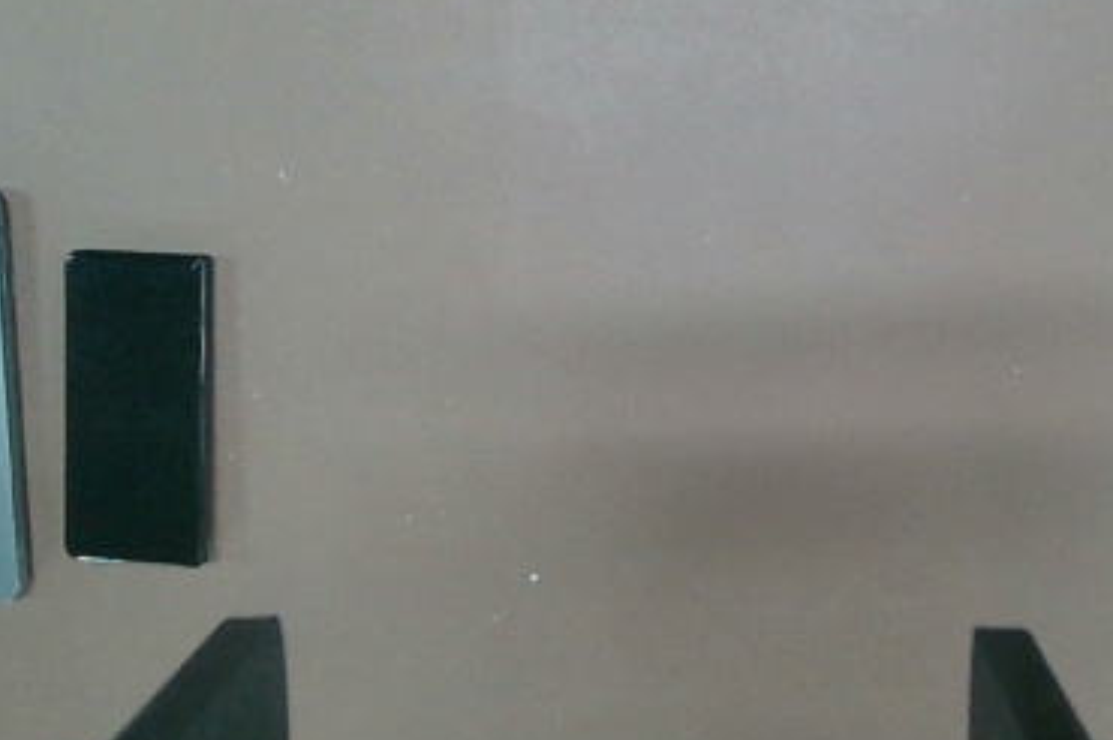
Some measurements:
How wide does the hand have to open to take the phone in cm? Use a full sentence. The breadth of the phone is about 7.4 cm.
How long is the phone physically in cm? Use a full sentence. End to end, the phone spans about 15.6 cm.
